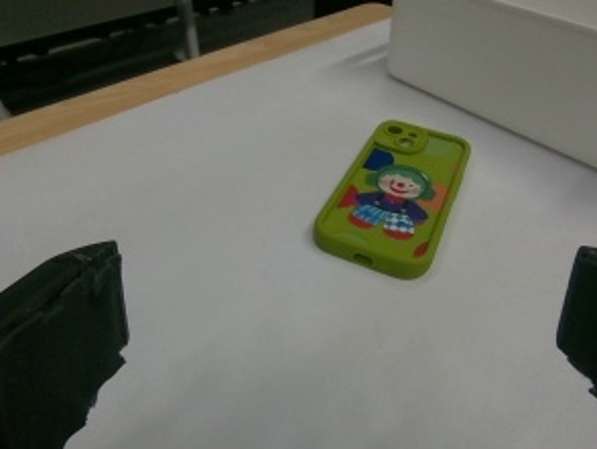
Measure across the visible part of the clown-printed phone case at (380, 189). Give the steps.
Physical span ≈ 7.4 cm
Edges: (343, 176), (446, 214)
Span in pixels = sqrt((446 - 343)^2 + (214 - 176)^2) = 110 px
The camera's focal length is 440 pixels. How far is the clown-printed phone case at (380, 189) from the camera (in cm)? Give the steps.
Distance from the camera = focal length * physical span / span in pixels = 440 * 7.4 / 110 = 29.6 cm
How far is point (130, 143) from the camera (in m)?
0.356
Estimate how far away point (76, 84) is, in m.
1.776
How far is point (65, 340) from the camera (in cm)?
6.7
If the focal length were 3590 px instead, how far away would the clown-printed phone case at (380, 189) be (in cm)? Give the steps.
Distance from the camera = focal length * physical span / span in pixels = 3590 * 7.4 / 110 = 241.5 cm
